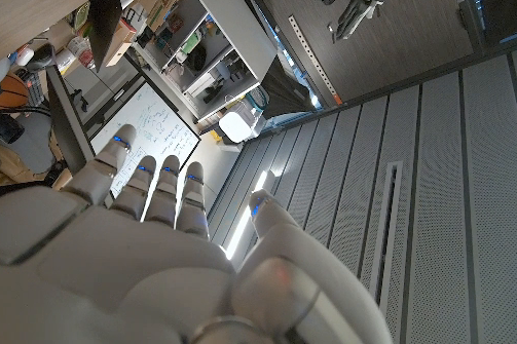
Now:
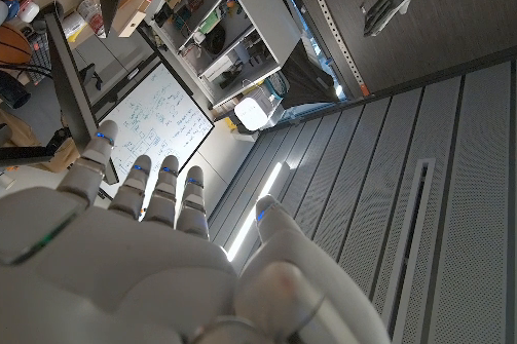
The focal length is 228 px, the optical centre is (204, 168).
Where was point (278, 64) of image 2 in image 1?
[257, 79]
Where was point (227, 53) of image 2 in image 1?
[209, 71]
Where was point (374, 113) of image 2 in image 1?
[348, 120]
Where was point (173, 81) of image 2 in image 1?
[158, 99]
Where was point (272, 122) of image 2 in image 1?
[256, 133]
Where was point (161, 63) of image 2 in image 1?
[146, 82]
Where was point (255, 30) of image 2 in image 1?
[234, 49]
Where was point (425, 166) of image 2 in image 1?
[394, 169]
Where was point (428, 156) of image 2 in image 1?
[396, 159]
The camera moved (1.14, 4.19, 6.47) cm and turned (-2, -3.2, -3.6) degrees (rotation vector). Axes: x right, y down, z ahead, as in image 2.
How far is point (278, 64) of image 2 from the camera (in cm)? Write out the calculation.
Same point in image 1: (257, 79)
Lens distortion: small, but non-square pixels can throw off triangulation
Depth ≈ 178.7 cm
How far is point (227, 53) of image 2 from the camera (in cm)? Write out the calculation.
Same point in image 1: (209, 71)
Lens distortion: small, but non-square pixels can throw off triangulation
Depth ≈ 210.4 cm
